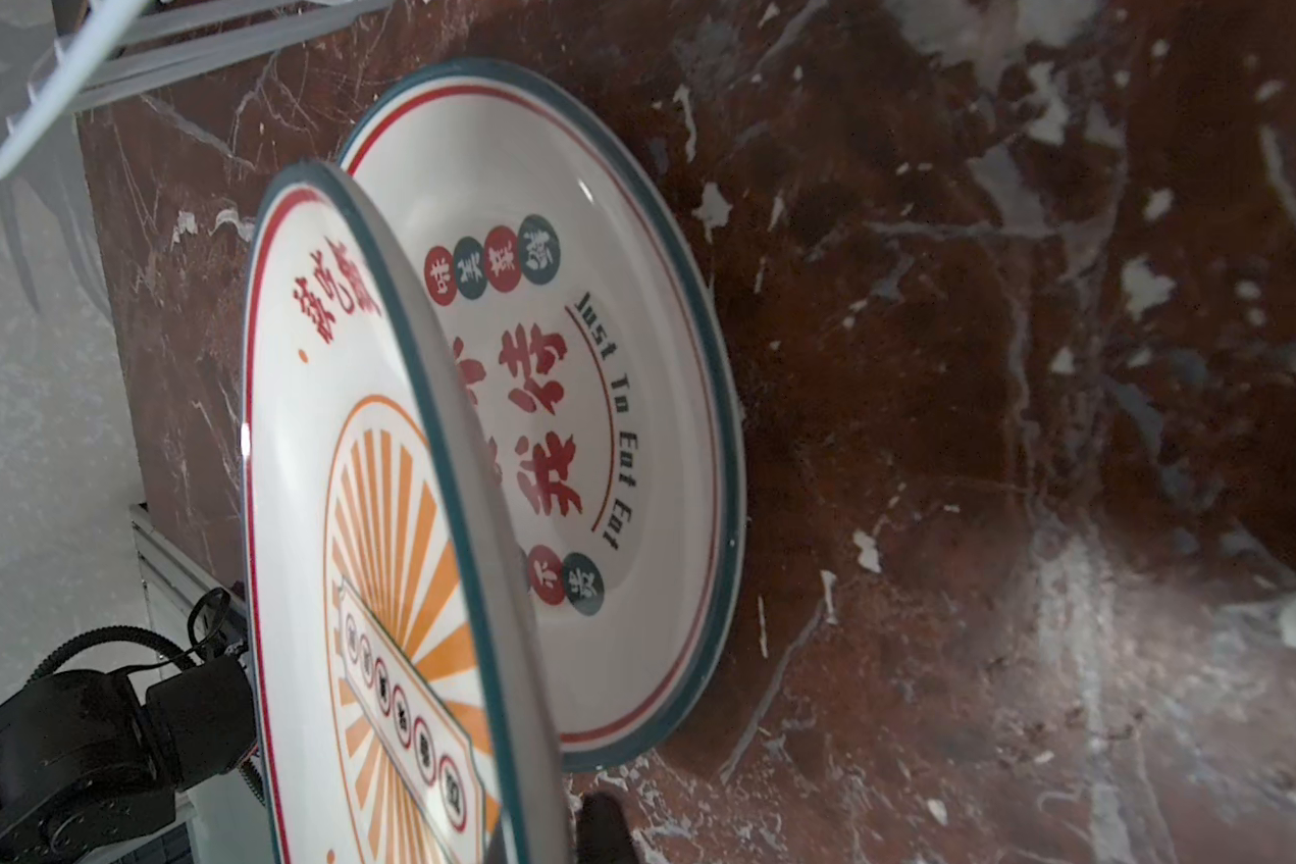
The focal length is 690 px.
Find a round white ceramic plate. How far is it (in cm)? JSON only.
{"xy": [525, 212], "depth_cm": 19.8}
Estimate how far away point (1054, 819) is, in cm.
13.7
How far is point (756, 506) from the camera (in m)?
0.172
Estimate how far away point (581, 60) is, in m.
0.184
